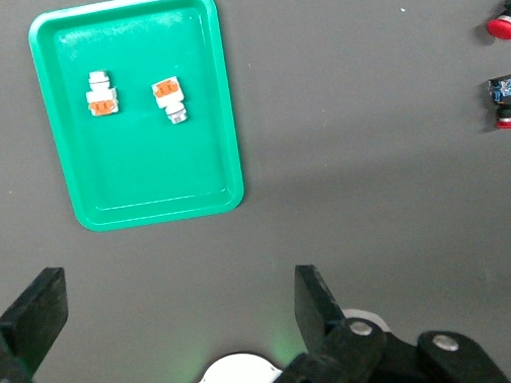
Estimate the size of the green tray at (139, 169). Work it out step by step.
Actual size ≈ 32.9 cm
Edge pixels: (118, 0), (155, 222)
Size in pixels = √((155 − 118)² + (222 − 0)²) = 225 px
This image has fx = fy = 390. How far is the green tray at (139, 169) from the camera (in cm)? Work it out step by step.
Depth = focal length × actual size / size in pixels = 390 × 32.9 / 225 = 57.0 cm
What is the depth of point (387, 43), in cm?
57.2
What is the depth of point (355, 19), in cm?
56.4
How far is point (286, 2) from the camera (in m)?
0.558
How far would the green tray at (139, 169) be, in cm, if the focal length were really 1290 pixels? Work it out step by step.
Depth = focal length × actual size / size in pixels = 1290 × 32.9 / 225 = 188.6 cm
